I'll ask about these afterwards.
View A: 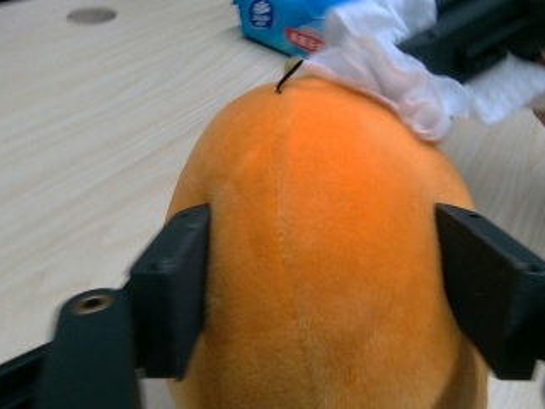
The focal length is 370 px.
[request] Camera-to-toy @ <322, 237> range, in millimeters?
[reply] 77 millimeters
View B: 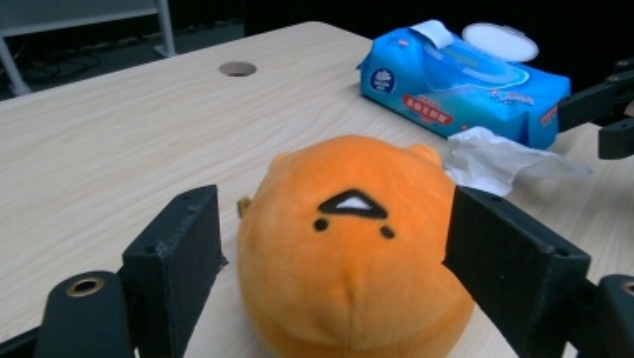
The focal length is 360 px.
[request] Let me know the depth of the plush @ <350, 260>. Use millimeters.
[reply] 135 millimeters
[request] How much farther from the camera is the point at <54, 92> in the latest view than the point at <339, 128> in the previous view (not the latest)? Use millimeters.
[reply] 305 millimeters
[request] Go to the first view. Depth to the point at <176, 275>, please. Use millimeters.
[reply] 67 millimeters
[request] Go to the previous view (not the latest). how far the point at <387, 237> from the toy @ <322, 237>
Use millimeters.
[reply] 15 millimeters
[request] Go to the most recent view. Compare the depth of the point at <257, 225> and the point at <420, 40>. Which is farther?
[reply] the point at <420, 40>
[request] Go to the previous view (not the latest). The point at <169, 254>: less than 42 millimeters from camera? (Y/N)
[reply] N
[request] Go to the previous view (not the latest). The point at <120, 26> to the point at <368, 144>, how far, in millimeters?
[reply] 395 millimeters
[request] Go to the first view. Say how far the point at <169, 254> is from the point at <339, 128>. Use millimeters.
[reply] 48 millimeters
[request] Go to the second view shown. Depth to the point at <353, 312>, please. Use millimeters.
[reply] 130 millimeters
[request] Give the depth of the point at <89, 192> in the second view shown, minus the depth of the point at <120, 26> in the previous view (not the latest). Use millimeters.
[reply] -109 millimeters
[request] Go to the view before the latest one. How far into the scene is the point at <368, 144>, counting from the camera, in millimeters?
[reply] 86 millimeters
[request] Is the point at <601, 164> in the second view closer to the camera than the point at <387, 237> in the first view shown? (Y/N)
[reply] N
